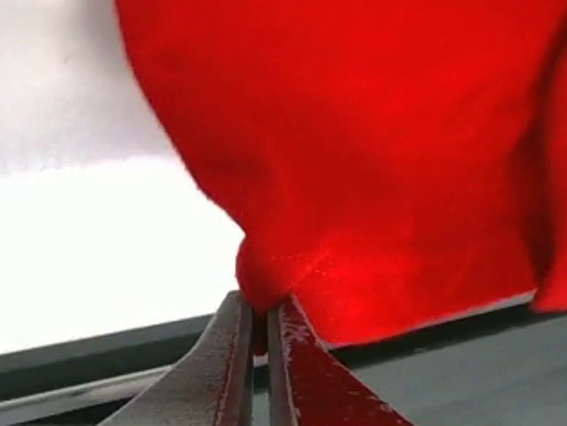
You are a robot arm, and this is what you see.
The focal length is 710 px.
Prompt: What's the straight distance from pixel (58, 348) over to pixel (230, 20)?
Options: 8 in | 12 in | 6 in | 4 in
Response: 4 in

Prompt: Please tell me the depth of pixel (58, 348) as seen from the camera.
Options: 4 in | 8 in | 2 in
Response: 8 in

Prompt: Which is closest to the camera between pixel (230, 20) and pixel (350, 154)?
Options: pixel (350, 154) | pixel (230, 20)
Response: pixel (230, 20)

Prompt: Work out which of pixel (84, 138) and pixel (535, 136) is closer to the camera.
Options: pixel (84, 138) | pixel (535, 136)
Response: pixel (84, 138)

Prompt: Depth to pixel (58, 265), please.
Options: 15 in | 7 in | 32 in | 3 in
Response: 7 in

